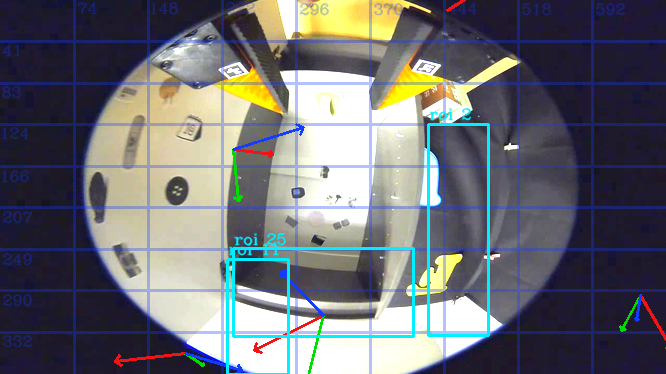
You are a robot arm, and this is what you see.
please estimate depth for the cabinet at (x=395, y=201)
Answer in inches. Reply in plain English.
It's roughly 14.0 in from the lens.
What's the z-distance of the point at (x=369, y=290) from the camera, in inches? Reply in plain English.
I'd estimate 14.1 in.
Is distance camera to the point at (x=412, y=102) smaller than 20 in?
yep
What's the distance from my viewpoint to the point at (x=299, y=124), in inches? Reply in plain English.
I'd say 22.3 in.
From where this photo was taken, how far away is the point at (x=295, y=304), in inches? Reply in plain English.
It's about 11.1 in away.
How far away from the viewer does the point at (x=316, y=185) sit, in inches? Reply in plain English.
Somewhere near 21.9 in.
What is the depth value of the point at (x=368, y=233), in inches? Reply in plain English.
I'd estimate 19.8 in.
